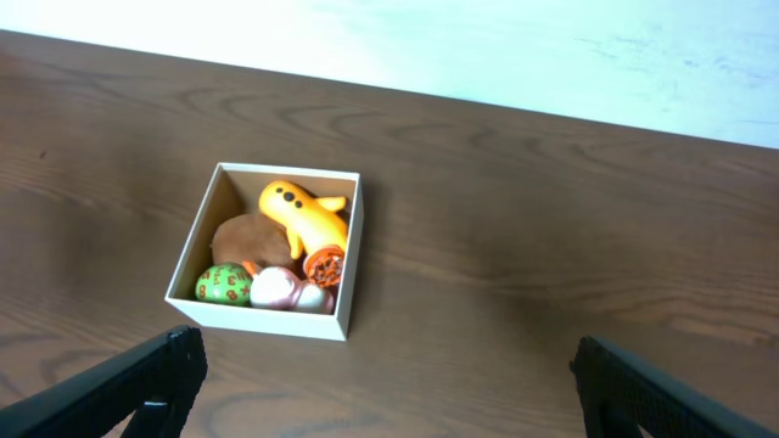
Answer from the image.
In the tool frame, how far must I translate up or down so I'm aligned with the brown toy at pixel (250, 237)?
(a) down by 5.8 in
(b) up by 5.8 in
(a) down by 5.8 in
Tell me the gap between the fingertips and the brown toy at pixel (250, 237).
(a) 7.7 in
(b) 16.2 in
(b) 16.2 in
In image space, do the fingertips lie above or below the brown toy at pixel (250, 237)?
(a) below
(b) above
(a) below
